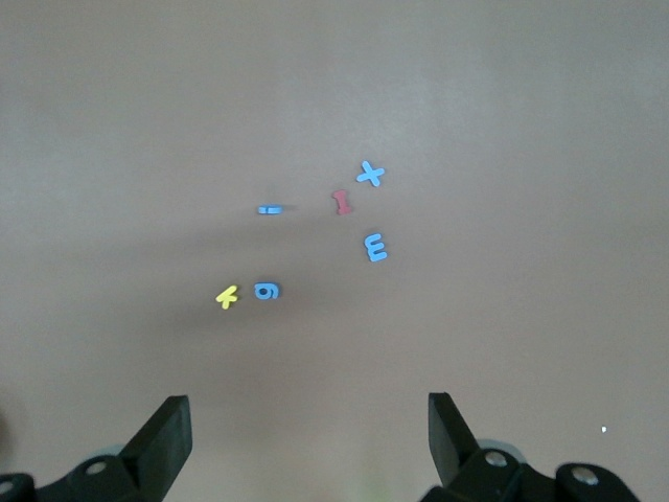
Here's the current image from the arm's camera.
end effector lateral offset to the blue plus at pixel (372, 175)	right 6.3 centimetres
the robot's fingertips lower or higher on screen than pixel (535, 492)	higher
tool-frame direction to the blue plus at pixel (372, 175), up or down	up
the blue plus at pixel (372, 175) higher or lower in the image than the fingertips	higher
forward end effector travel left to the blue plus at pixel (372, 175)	39.6 centimetres
